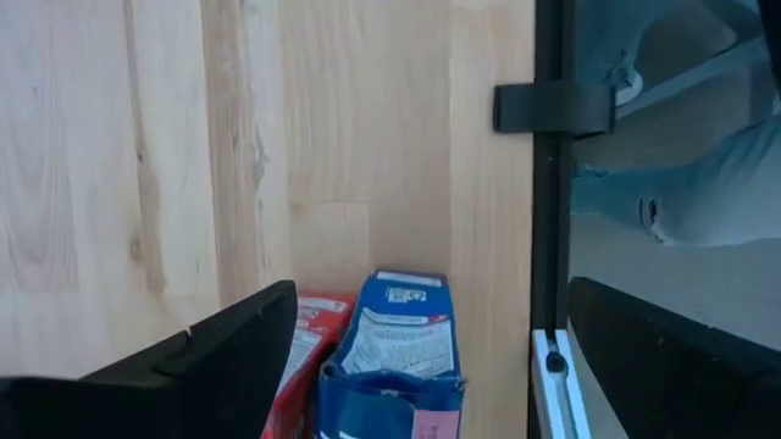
Would a small pan to the left move the black frame rail at pixel <550, 183> closer to the edge of the picture?
Answer:
Yes
If I slice the image with a vertical cut through the gripper, which piece, right or left, would not contain the black frame rail at pixel <550, 183>?
Answer:
Left
